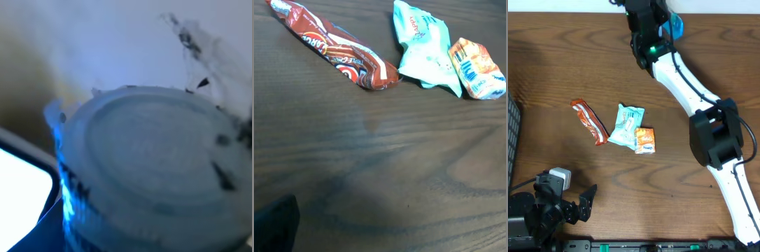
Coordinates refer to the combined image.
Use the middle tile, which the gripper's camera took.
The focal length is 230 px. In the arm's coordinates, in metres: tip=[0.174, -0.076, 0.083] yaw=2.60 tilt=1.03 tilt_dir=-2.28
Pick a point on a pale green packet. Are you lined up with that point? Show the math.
Pale green packet: pixel (424, 42)
Where the gripper would land if lowered vertically: (369, 233)
Offset right in the picture ≈ 0.040 m
Offset up in the picture ≈ 0.197 m
Picture right, in the arm's axes = (cos(yaw), sin(yaw)) = (cos(2.60), sin(2.60)) = (-0.857, 0.516)
Picture up, in the arm's axes = (-sin(yaw), cos(yaw)) = (-0.516, -0.857)
Move = offset right × picture right + offset up × picture up = 0.040 × (-0.857, 0.516) + 0.197 × (-0.516, -0.857) = (-0.136, -0.148) m
Goal = tip + move = (0.174, -0.076) + (-0.136, -0.148) = (0.038, -0.224) m
Length of the move = √((-0.136)² + (-0.148)²) = 0.201 m
Lined up (within 0.02 m)? 0.201 ≥ 0.02, so no
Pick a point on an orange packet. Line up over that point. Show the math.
Orange packet: pixel (478, 68)
Where the gripper would land if lowered vertically: (369, 233)
Offset right in the picture ≈ 0.101 m
Offset up in the picture ≈ 0.168 m
Picture right, in the arm's axes = (cos(yaw), sin(yaw)) = (cos(2.60), sin(2.60)) = (-0.857, 0.516)
Picture up, in the arm's axes = (-sin(yaw), cos(yaw)) = (-0.516, -0.857)
Move = offset right × picture right + offset up × picture up = 0.101 × (-0.857, 0.516) + 0.168 × (-0.516, -0.857) = (-0.173, -0.092) m
Goal = tip + move = (0.174, -0.076) + (-0.173, -0.092) = (0.001, -0.168) m
Length of the move = √((-0.173)² + (-0.092)²) = 0.196 m
Lined up to begin with (within 0.02 m)? 0.196 ≥ 0.02, so no
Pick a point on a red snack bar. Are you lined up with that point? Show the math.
Red snack bar: pixel (331, 54)
Where the gripper would land if lowered vertically: (369, 233)
Offset right in the picture ≈ -0.056 m
Offset up in the picture ≈ 0.159 m
Picture right, in the arm's axes = (cos(yaw), sin(yaw)) = (cos(2.60), sin(2.60)) = (-0.857, 0.516)
Picture up, in the arm's axes = (-sin(yaw), cos(yaw)) = (-0.516, -0.857)
Move = offset right × picture right + offset up × picture up = -0.056 × (-0.857, 0.516) + 0.159 × (-0.516, -0.857) = (-0.034, -0.165) m
Goal = tip + move = (0.174, -0.076) + (-0.034, -0.165) = (0.140, -0.241) m
Length of the move = √((-0.034)² + (-0.165)²) = 0.168 m
Lined up (within 0.02 m)? 0.168 ≥ 0.02, so no
